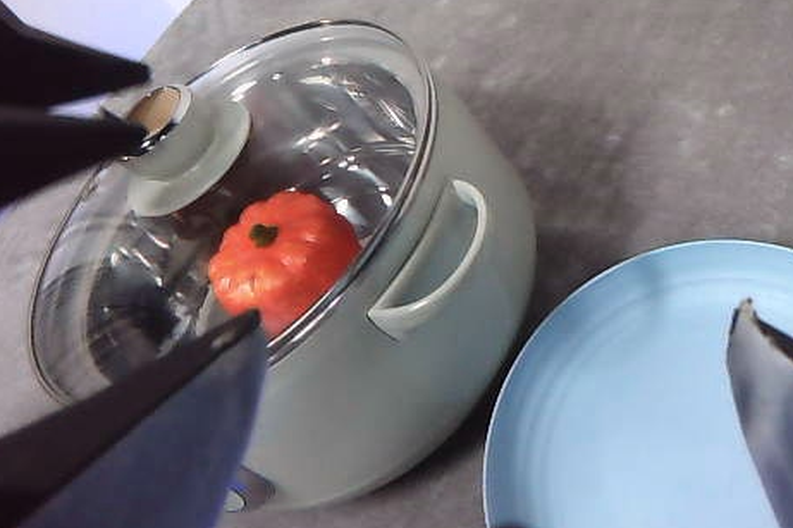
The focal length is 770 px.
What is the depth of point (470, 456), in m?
0.401
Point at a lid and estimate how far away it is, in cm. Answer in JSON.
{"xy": [319, 109], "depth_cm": 47.3}
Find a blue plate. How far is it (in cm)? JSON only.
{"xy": [616, 456], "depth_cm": 36.2}
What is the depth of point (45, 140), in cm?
29.1
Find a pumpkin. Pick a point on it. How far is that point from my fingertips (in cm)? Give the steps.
Where the fingertips would meet: pixel (498, 329), depth ≈ 13.4 cm
Pumpkin: pixel (288, 246), depth ≈ 39.8 cm
Forward = object depth - fingertip depth = 39.8 - 13.4 = 26.4 cm
Right of the fingertips ≈ -10.8 cm
Down from the fingertips ≈ 0.8 cm
Distance = √(forward² + right² + down²) = √(26.4² + (-10.8)² + 0.8²) = 28.5 cm
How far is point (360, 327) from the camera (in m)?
0.322
